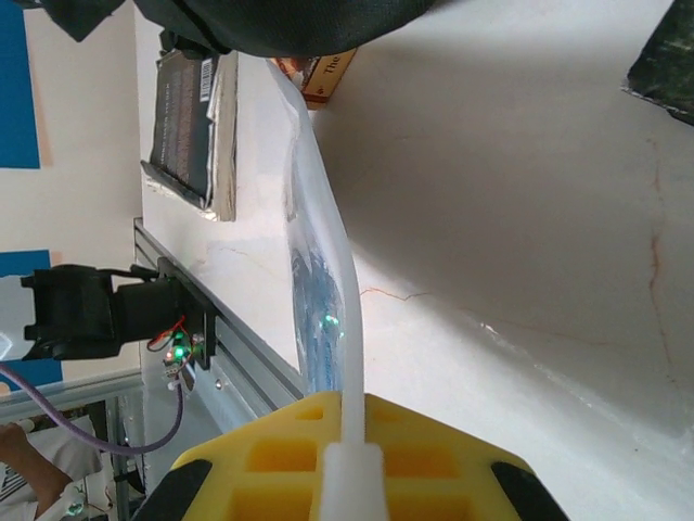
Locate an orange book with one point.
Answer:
(325, 71)

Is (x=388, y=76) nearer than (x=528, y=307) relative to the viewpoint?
No

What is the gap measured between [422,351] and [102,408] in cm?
149.7

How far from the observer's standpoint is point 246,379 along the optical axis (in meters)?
0.344

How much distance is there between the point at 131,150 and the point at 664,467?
0.754m

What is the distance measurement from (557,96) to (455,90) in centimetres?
3.8

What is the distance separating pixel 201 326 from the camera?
40.6 cm

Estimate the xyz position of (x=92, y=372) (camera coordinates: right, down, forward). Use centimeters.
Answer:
(-44.3, 20.1, 74.4)

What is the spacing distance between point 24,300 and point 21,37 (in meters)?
0.430

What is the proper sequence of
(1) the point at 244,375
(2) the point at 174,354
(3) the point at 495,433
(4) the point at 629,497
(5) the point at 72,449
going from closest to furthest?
(4) the point at 629,497 → (3) the point at 495,433 → (1) the point at 244,375 → (2) the point at 174,354 → (5) the point at 72,449

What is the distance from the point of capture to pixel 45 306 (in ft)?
1.215

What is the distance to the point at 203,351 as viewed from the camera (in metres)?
0.413

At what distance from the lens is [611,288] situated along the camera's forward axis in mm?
112

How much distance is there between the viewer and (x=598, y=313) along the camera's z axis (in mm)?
115

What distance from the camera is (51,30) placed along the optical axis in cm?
58.8

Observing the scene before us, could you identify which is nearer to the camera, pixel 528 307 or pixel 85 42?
pixel 528 307

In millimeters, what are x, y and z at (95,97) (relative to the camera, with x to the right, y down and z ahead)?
(-375, -245, 638)

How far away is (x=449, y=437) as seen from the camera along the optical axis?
0.071m
